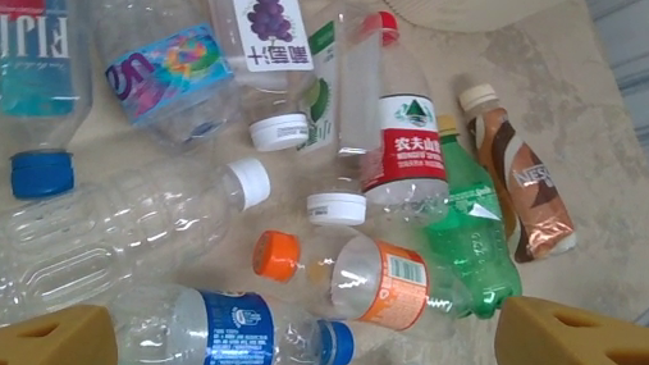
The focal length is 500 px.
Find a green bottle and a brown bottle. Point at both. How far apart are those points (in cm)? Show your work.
Green bottle: pixel (469, 242), depth ≈ 38.0 cm
Brown bottle: pixel (539, 227), depth ≈ 41.9 cm
Gap across the image ≈ 7.4 cm
Depth gap = 41.9 - 38.0 = 3.9 cm
Straight-line distance = sqrt(gap across the image^2 + depth gap^2) = sqrt(7.4^2 + 3.9^2) = 8.4 cm
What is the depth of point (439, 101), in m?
0.47
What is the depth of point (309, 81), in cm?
35.9
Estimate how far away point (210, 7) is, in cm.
35.8
